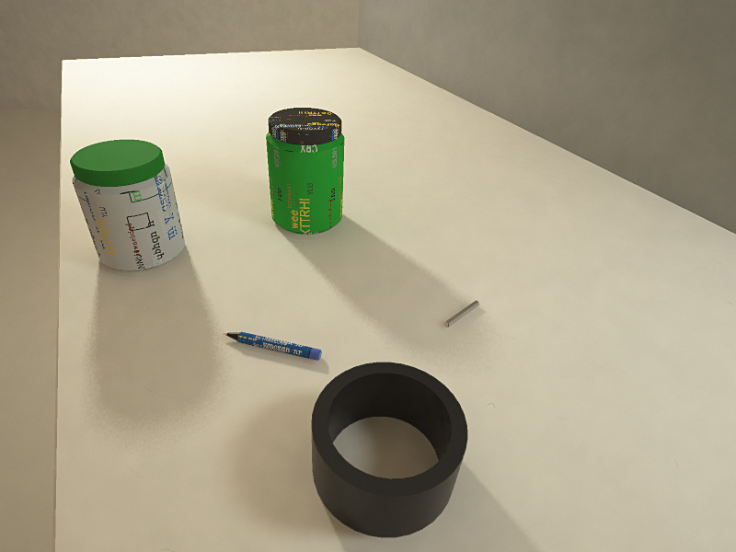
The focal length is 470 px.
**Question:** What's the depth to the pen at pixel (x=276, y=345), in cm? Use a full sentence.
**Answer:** From the look of it, the pen at pixel (x=276, y=345) is 38.7 cm from the camera.

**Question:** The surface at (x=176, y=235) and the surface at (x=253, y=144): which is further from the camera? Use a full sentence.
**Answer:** For the surface at (x=176, y=235) versus the surface at (x=253, y=144), the deeper object is the surface at (x=253, y=144).

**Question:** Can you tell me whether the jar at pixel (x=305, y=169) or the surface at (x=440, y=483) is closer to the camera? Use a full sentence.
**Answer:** Checking the jar at pixel (x=305, y=169) against the surface at (x=440, y=483), the one with less depth is the surface at (x=440, y=483).

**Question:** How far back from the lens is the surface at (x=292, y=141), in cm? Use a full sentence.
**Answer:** From the look of it, the surface at (x=292, y=141) is 47.3 cm from the camera.

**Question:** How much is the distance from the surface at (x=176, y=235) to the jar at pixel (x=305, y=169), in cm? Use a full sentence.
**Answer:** The jar at pixel (x=305, y=169) lies at a distance from the surface at (x=176, y=235) of about 14.8 cm.

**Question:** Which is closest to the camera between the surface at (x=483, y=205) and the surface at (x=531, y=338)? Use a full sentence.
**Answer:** Depth-wise, of the surface at (x=483, y=205) and the surface at (x=531, y=338), the nearer is the surface at (x=531, y=338).

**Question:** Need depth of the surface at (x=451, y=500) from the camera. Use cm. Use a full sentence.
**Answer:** From the look of it, the surface at (x=451, y=500) is 29.9 cm from the camera.

